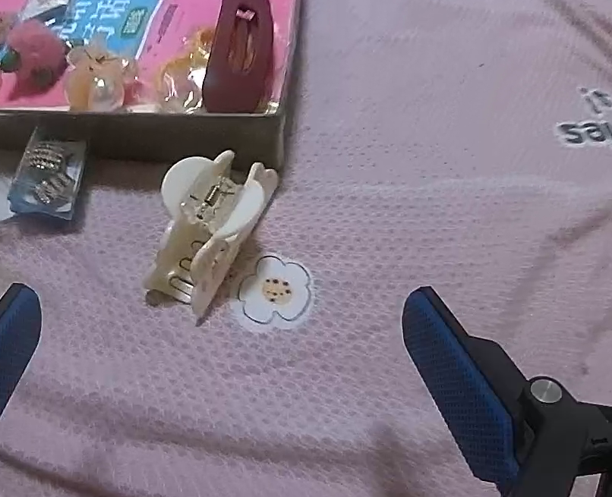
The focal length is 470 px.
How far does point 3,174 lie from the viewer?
0.692ft

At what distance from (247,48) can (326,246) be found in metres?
0.12

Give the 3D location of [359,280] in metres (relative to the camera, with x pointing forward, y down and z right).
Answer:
(0.193, 0.013, 0.022)

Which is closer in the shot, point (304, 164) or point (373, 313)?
point (373, 313)

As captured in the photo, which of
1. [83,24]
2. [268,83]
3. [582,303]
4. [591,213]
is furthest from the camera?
[83,24]

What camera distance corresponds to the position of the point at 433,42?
266 mm

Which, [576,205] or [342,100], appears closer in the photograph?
[576,205]

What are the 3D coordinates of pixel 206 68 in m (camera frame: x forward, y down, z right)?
(0.221, -0.091, -0.049)

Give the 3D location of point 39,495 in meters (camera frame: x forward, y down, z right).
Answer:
(0.144, 0.104, -0.097)

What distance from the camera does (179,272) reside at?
18.1 cm

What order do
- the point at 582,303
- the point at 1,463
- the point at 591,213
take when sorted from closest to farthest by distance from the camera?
the point at 1,463 → the point at 582,303 → the point at 591,213

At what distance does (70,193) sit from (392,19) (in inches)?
8.87

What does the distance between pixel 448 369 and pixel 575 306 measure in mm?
125

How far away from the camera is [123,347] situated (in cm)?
17.5

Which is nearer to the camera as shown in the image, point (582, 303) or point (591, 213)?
point (582, 303)

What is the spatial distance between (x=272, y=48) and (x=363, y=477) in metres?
0.22

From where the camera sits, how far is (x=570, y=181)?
0.22 metres

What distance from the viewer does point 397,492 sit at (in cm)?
15.0

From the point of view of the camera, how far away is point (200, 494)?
0.483ft

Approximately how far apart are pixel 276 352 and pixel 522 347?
0.10 metres

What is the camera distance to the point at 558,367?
17.2 centimetres

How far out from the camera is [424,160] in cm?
22.5

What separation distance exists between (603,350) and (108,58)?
11.38 inches
